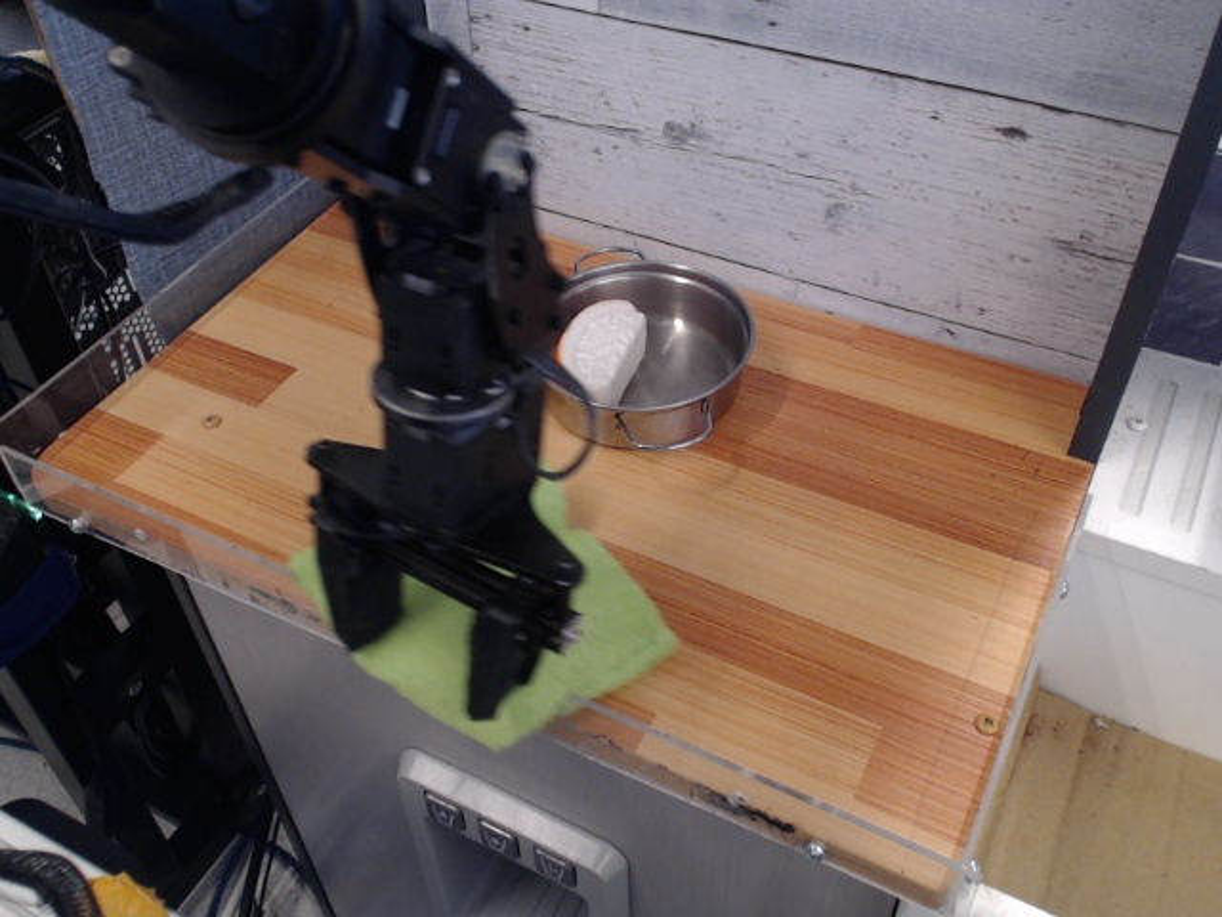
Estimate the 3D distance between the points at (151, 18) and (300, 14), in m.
0.033
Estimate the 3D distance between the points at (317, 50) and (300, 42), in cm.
0.4
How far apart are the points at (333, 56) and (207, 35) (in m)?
0.026
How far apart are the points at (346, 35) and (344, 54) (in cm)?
0.3
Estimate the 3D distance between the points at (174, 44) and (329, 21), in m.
0.027
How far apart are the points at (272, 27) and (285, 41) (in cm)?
0.4
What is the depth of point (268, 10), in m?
0.197
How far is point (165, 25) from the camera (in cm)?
17.9
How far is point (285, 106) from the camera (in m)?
0.208
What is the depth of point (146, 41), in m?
0.193
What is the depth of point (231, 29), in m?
0.191
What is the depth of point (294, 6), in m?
0.203
